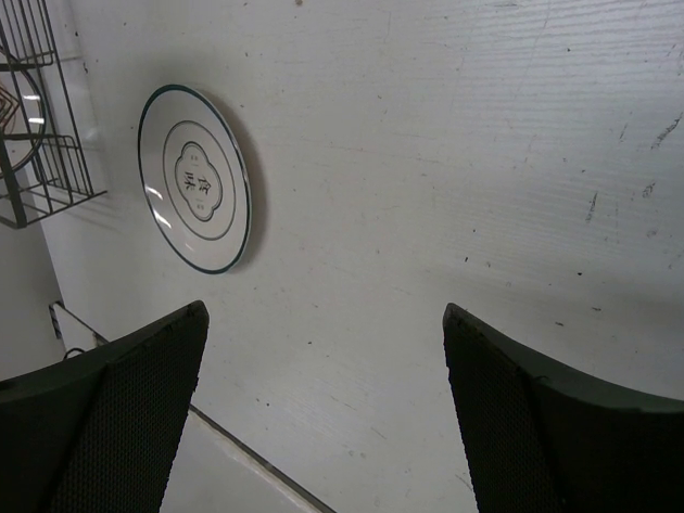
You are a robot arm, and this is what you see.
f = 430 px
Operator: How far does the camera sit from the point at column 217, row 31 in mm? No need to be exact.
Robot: 354
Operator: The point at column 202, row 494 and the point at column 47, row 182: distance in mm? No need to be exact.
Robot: 588
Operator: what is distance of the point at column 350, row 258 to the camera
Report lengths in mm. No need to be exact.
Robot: 332
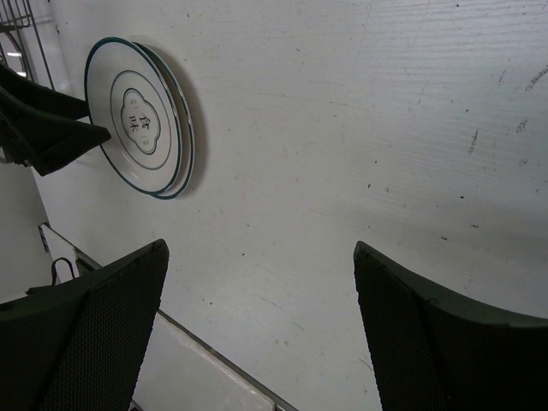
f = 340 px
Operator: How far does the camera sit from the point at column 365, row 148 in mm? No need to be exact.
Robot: 250
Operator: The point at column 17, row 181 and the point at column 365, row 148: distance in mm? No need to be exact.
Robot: 944
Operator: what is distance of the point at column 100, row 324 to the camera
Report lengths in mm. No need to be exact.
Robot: 92
